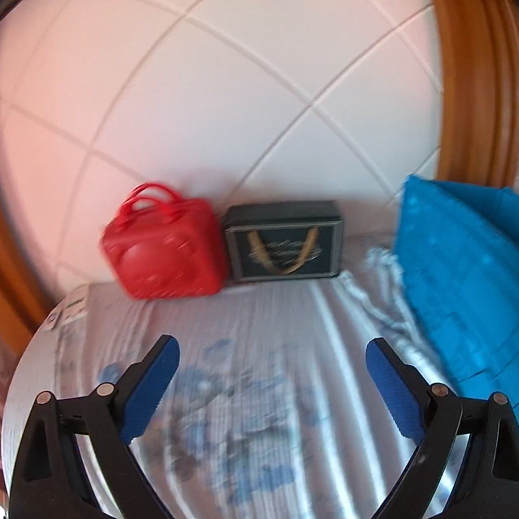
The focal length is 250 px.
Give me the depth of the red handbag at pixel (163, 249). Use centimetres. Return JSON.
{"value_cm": 48.1}
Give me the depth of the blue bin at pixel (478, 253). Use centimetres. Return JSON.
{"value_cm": 23.8}
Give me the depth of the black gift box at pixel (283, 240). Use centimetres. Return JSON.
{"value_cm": 56.1}
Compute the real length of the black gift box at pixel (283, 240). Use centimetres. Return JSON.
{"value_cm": 26.9}
